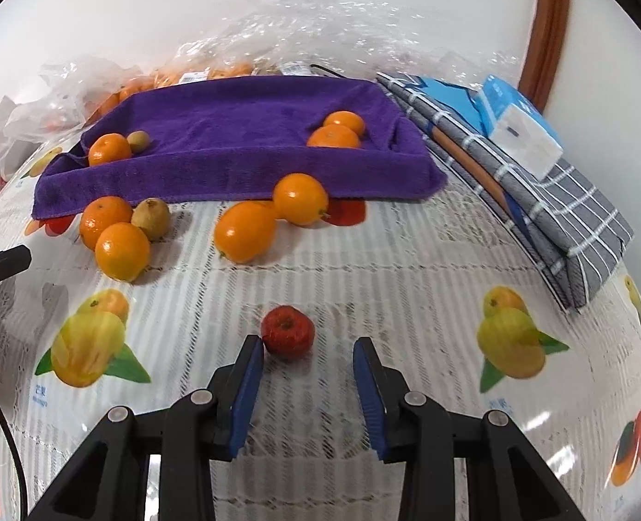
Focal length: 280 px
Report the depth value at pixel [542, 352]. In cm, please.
It's about 12.8 centimeters away.
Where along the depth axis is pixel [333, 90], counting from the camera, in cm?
Approximately 30.5 centimeters.
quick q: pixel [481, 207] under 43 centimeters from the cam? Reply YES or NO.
YES
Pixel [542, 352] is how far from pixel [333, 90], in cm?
Roughly 33.9 centimeters in a straight line.
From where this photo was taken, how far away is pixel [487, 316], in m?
Looks like 0.146 meters.
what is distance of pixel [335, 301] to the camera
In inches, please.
Looks like 5.8 inches.
